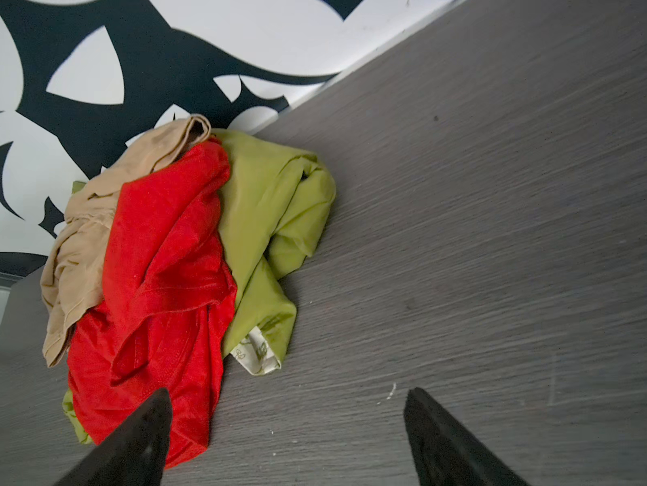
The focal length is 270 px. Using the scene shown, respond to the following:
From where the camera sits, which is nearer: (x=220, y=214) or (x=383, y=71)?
(x=220, y=214)

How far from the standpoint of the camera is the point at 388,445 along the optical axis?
0.194 m

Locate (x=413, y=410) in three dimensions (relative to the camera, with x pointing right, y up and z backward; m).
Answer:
(0.028, -0.050, -0.091)

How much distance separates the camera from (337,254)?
0.258 metres

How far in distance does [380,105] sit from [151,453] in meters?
0.314

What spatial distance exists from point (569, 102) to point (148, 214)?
1.145 feet

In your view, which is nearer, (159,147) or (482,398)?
(482,398)

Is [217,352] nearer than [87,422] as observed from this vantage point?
Yes

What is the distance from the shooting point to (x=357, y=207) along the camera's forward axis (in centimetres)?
26.6

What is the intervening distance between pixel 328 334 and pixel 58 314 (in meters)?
0.332

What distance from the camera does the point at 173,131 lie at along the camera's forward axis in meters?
0.258

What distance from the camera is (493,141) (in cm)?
23.8

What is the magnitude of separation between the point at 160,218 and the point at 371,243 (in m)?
0.192

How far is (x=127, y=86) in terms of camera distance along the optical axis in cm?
30.8

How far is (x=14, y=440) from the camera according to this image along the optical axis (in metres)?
0.361

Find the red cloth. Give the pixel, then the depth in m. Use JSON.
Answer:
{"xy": [163, 295], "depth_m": 0.213}

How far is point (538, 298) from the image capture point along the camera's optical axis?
19.3 cm

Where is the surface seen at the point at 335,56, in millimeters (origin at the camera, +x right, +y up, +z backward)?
(13, 214, -337)
